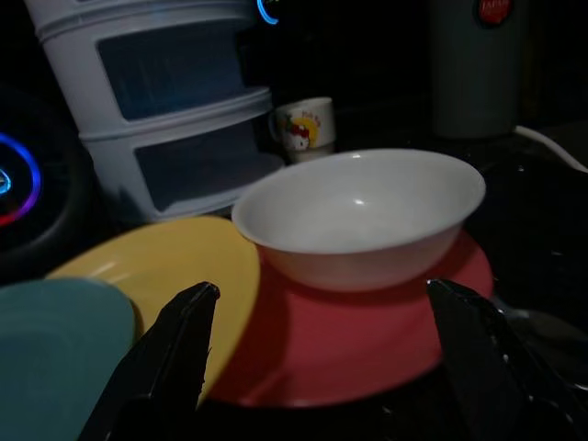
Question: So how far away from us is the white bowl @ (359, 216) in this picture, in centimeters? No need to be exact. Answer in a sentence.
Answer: It's roughly 30 cm from the lens.

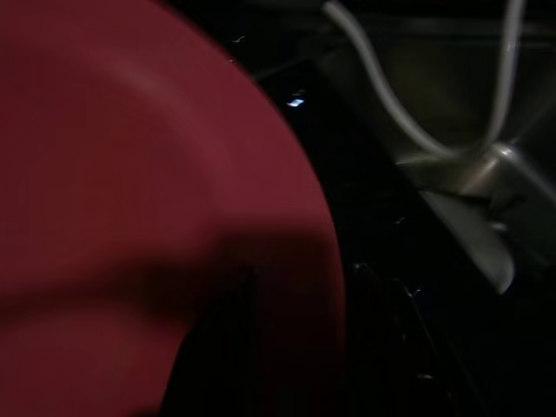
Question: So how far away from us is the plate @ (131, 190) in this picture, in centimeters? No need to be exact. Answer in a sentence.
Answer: It's roughly 11 cm from the lens.

